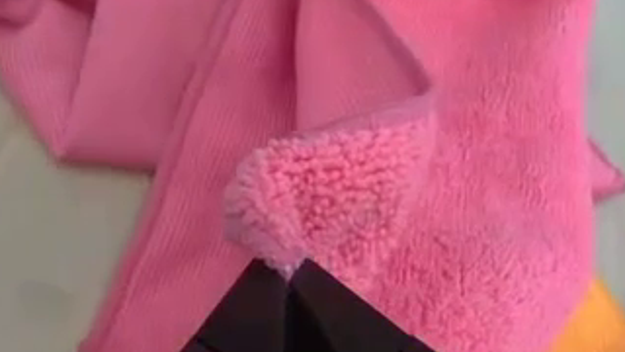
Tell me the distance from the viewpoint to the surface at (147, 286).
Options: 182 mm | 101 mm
182 mm

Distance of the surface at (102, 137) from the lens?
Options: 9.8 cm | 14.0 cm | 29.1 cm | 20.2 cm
20.2 cm

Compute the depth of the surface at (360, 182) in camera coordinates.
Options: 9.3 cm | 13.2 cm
13.2 cm

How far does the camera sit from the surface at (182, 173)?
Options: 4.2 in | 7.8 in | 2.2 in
7.8 in

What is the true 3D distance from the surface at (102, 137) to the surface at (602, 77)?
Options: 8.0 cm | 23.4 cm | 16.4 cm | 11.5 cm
23.4 cm

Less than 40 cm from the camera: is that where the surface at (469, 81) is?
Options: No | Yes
Yes

